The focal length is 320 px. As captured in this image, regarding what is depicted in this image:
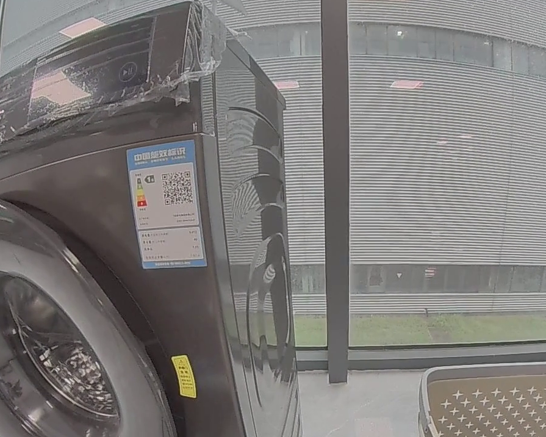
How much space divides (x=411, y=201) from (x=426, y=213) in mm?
68

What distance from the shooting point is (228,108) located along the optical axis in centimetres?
32.5

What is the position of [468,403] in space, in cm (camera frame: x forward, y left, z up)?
(43.7, -35.3, -32.4)

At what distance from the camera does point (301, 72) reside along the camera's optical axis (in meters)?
0.964

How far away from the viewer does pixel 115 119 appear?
27.6 cm

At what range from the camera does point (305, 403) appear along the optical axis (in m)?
0.860

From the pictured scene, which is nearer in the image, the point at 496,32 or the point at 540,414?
the point at 540,414

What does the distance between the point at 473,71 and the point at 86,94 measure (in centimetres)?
106.6

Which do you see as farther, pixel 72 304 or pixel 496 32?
pixel 496 32

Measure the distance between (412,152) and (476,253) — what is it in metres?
0.415

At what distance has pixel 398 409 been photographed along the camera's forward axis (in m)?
0.769

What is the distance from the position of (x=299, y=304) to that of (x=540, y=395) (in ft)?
2.593

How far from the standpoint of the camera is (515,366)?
41.7 cm

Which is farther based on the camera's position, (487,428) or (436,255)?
(436,255)

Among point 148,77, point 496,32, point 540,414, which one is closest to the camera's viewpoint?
point 148,77

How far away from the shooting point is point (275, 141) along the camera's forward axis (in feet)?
1.806

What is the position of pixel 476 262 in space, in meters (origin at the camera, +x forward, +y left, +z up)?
(0.965, -0.704, -0.125)

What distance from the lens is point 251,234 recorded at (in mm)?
393

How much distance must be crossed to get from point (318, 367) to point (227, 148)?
3.070 ft

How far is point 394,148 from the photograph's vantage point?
3.209 feet

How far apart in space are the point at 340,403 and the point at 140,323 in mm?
780

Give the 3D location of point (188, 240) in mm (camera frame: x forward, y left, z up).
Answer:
(281, 74, -18)

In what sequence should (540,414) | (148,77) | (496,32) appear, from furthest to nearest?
(496,32) > (540,414) > (148,77)
